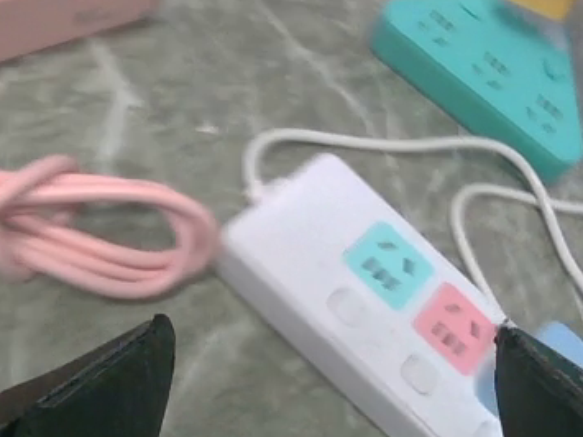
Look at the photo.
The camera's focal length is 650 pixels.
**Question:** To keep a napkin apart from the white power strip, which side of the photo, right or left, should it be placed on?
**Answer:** left

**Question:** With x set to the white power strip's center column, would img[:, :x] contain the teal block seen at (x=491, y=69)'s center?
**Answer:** no

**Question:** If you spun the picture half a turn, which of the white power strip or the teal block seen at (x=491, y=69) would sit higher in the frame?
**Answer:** the white power strip

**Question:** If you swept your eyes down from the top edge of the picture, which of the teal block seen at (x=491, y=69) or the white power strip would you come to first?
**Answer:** the teal block

